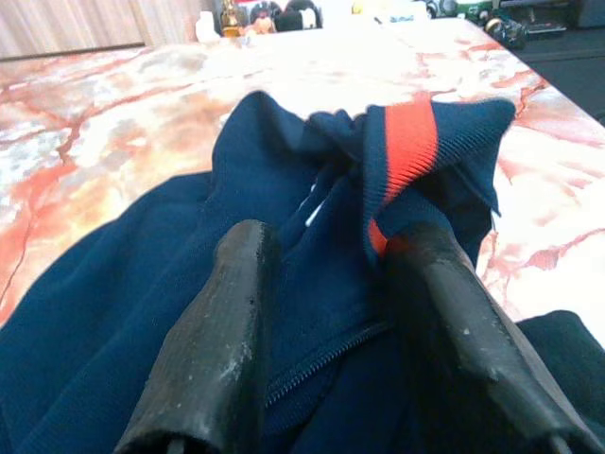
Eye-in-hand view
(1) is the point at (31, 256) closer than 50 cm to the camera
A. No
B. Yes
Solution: B
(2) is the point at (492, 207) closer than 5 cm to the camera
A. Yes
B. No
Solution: B
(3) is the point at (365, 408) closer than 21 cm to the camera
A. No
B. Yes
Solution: B
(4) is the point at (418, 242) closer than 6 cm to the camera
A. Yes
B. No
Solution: B
